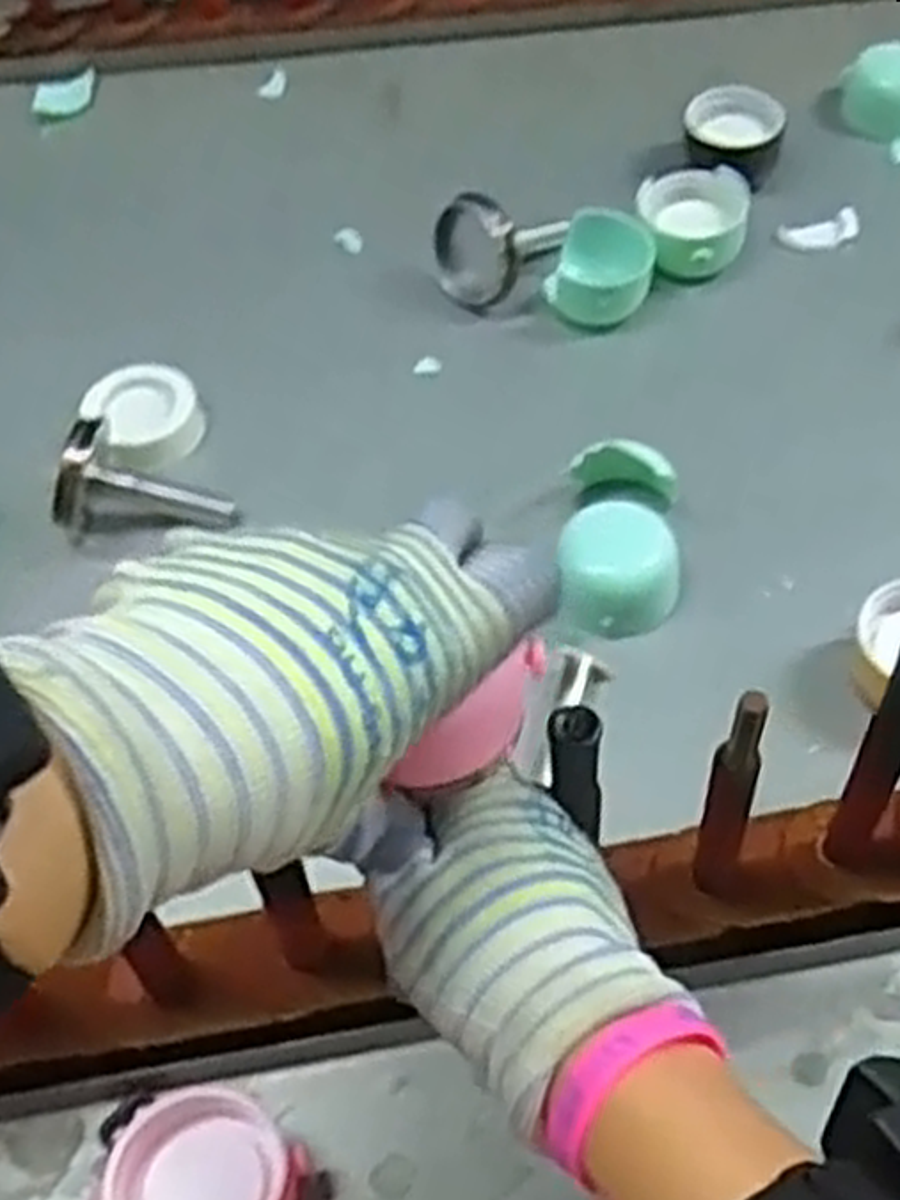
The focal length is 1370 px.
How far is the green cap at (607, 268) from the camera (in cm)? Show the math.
Endpoints: (627, 213), (579, 327)
Real span ≈ 6.7 cm
Apparent span = √((627 - 579)² + (327 - 213)²) = 124 px
Distance from the camera = focal length · real span / apparent span = 1370 · 6.7 / 124 = 74.0 cm
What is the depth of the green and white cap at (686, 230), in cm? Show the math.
Endpoints: (692, 168), (692, 282)
Real span ≈ 6.4 cm
Apparent span = 282 - 168 = 114 px
Distance from the camera = focal length · real span / apparent span = 1370 · 6.4 / 114 = 76.9 cm
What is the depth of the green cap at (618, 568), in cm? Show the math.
Endpoints: (619, 496), (618, 640)
Real span ≈ 6.6 cm
Apparent span = √((619 - 618)² + (640 - 496)²) = 144 px
Distance from the camera = focal length · real span / apparent span = 1370 · 6.6 / 144 = 62.8 cm
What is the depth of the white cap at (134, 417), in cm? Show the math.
Endpoints: (77, 416), (206, 416)
Real span ≈ 6.5 cm
Apparent span = 206 - 77 = 129 px
Distance from the camera = focal length · real span / apparent span = 1370 · 6.5 / 129 = 69.0 cm
